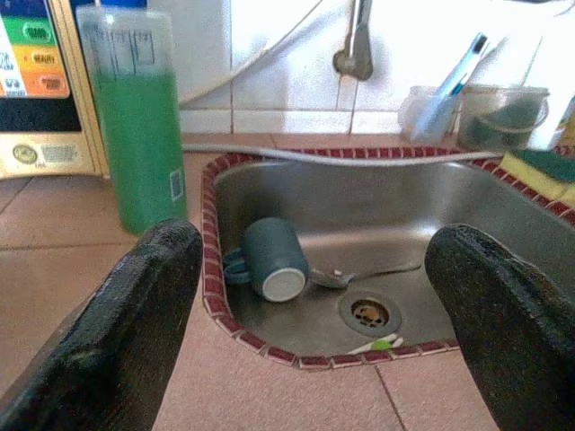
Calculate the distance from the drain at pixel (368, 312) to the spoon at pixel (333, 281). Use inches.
about 2.5 inches
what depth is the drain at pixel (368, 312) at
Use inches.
about 19.0 inches
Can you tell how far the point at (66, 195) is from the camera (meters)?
about 0.351 meters
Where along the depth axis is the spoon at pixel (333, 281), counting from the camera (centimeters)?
about 50.7 centimeters
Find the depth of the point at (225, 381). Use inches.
about 8.0 inches
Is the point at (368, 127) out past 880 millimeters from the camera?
no
